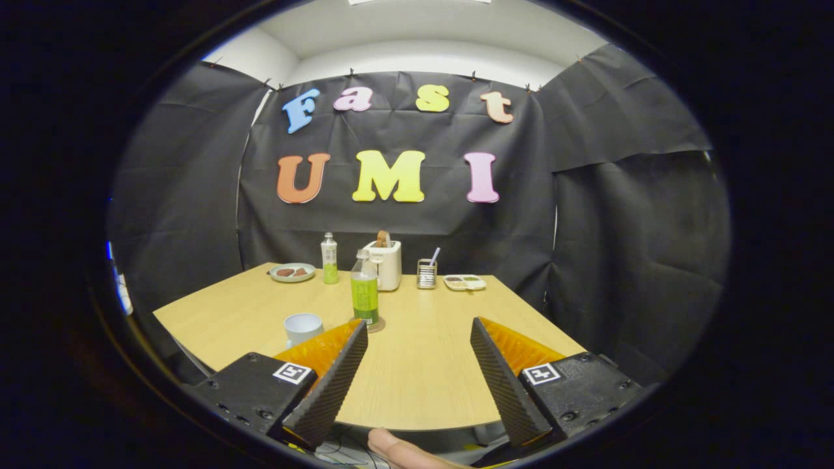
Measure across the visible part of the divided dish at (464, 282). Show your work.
Real size ≈ 16.2 cm
Opposite edges: (444, 282), (485, 282)
Apparent size = 485 - 444 = 41 px
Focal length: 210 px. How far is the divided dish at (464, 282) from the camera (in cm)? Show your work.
Distance from the camera = focal length × real size / apparent size = 210 × 16.2 / 41 = 83.0 cm
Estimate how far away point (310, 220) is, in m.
0.976
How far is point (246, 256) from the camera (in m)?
0.948
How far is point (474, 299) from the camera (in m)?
0.667
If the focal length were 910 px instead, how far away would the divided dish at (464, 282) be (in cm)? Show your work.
Distance from the camera = focal length × real size / apparent size = 910 × 16.2 / 41 = 359.6 cm
